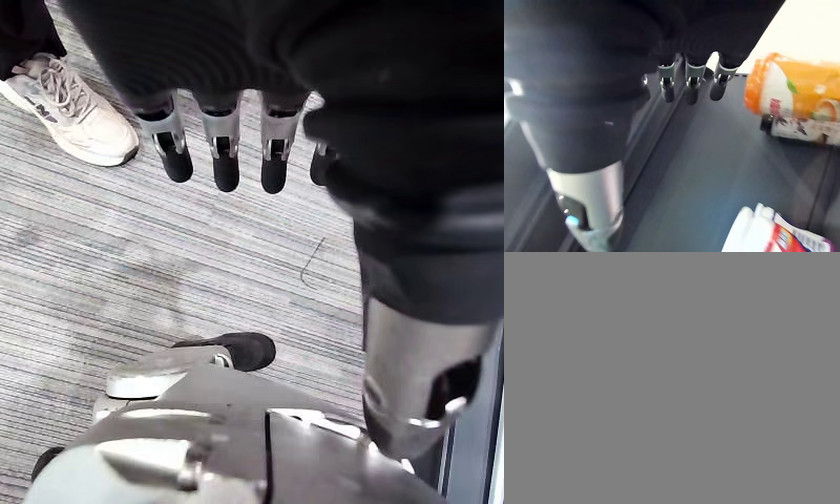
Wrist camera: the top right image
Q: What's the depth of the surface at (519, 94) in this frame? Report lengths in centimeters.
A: roughly 4.6cm
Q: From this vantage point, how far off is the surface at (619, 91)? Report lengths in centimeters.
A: roughly 4.9cm
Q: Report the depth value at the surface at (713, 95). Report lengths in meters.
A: roughly 0.161m
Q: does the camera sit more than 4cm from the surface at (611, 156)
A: yep
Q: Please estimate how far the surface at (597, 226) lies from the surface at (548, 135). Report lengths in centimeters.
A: roughly 4.9cm
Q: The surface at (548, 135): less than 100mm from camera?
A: yep
